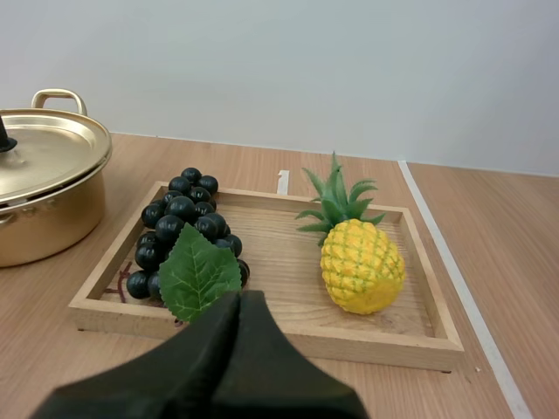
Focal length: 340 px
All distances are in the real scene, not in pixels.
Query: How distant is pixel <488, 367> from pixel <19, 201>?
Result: 34.6 cm
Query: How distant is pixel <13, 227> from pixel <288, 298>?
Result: 20.8 cm
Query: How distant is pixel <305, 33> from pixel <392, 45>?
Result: 10.3 cm
